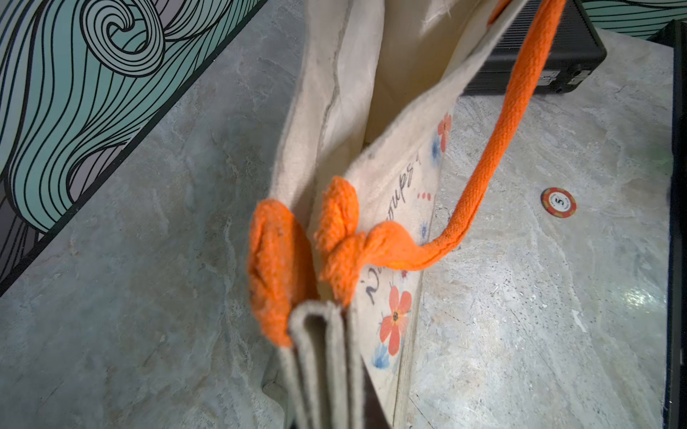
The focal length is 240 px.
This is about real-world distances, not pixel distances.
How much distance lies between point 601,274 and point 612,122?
0.759 feet

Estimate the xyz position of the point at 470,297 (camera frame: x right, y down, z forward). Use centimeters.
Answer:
(15.1, 8.7, 27.8)

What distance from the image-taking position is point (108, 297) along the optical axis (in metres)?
0.296

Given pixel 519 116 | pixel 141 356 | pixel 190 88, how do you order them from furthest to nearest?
1. pixel 190 88
2. pixel 141 356
3. pixel 519 116

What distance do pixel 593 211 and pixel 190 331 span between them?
516mm

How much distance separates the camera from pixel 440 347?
10.31 inches

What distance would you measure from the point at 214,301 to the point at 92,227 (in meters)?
0.209

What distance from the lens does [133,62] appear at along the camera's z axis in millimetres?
366

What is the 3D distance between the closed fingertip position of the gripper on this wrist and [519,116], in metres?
0.136

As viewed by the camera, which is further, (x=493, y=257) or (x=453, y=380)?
(x=493, y=257)

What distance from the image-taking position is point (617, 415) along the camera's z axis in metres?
0.236

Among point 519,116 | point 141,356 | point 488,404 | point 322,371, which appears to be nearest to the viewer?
point 322,371

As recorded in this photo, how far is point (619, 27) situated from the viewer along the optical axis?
17.28 inches

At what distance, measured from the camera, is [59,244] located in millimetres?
325

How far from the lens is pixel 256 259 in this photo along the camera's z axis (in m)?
0.063

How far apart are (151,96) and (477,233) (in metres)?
0.541

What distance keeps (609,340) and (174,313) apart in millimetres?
488

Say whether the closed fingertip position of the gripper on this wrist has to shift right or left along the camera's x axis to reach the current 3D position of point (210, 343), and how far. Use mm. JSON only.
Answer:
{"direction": "left", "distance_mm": 148}

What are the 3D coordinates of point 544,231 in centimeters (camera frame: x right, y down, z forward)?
(25.6, 1.7, 30.1)

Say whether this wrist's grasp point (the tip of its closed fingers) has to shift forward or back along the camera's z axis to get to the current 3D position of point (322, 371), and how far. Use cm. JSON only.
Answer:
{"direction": "back", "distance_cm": 3.5}

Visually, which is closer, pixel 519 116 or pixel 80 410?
pixel 519 116

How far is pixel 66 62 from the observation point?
0.305m

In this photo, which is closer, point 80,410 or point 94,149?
point 80,410

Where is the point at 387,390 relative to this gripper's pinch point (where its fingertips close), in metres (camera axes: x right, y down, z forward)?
(0.022, 0.027, 0.019)

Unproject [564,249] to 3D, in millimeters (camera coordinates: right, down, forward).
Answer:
(273, 37, 293)

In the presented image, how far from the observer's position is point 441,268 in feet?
0.953

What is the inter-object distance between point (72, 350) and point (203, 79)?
0.402 m
